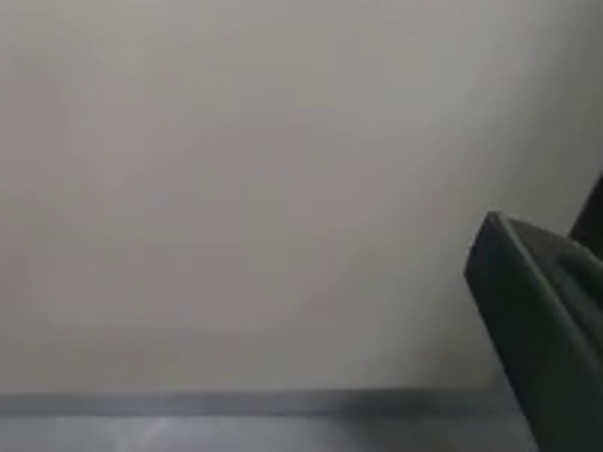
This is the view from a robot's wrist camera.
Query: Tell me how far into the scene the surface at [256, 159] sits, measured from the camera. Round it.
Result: around 56 centimeters
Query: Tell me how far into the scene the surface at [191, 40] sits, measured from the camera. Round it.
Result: around 49 centimeters
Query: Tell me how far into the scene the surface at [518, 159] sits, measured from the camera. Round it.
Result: around 61 centimeters
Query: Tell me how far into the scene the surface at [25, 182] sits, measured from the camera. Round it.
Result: around 54 centimeters
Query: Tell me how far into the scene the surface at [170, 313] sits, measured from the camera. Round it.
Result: around 65 centimeters
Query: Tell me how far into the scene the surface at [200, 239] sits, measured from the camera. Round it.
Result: around 60 centimeters
